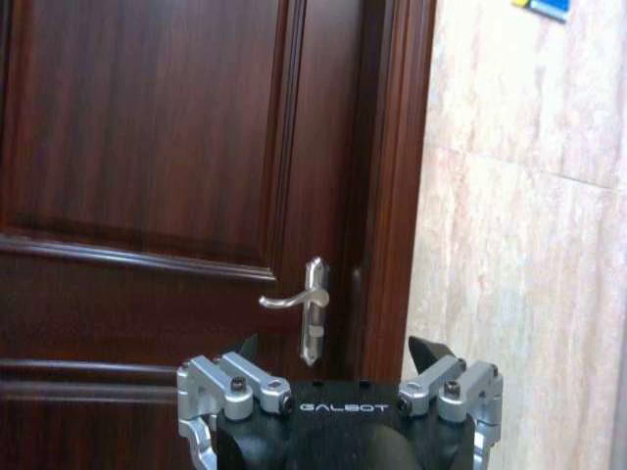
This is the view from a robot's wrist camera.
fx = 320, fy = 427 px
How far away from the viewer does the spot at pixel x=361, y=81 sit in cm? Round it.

57 cm

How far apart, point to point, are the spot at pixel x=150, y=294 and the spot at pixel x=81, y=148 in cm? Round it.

19 cm

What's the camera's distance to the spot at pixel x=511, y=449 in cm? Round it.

56 cm

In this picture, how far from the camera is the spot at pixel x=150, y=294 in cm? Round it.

51 cm

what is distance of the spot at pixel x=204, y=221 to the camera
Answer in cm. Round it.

53 cm

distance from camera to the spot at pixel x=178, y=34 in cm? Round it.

51 cm

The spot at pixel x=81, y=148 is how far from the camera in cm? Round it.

48 cm

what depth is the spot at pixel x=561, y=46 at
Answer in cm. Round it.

58 cm

